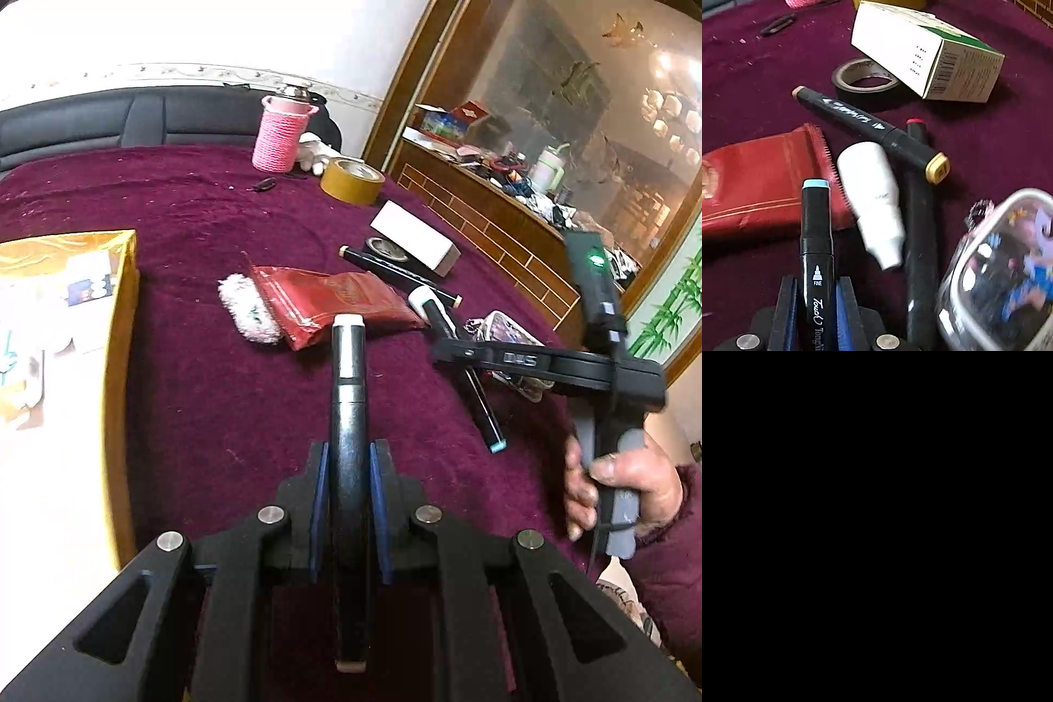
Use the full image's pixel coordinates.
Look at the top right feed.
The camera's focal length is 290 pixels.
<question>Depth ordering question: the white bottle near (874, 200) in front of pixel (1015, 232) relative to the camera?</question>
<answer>No.</answer>
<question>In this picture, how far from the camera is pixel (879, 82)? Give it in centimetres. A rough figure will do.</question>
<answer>25 centimetres.</answer>
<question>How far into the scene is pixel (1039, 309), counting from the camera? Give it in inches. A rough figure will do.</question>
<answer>4 inches.</answer>
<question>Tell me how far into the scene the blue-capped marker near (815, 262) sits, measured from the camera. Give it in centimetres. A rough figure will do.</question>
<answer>11 centimetres.</answer>
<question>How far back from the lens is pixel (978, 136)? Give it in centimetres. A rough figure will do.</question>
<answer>20 centimetres.</answer>
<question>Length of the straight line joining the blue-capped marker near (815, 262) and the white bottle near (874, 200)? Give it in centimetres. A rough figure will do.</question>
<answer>4 centimetres.</answer>
